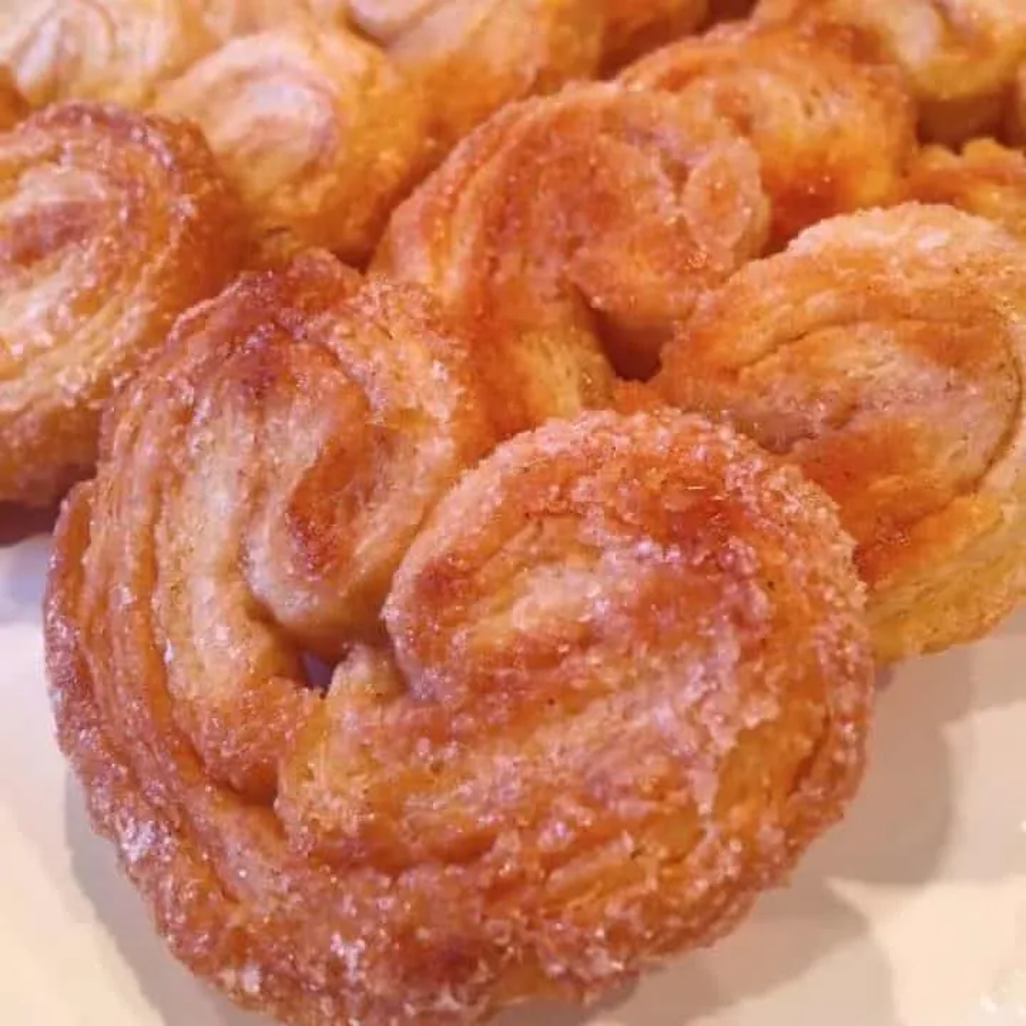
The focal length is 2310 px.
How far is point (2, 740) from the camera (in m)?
0.206
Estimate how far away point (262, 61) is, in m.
0.225
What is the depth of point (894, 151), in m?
0.214
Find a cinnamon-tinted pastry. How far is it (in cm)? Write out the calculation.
Location: (577, 240)
Opposite edges: (455, 314), (745, 143)
Size in the image = √((745 - 455)² + (314 - 143)²) = 337 px
True size ≈ 3.0 cm
Distance = focal length × true size / size in the image = 2310 × 3.0 / 337 = 20.6 cm
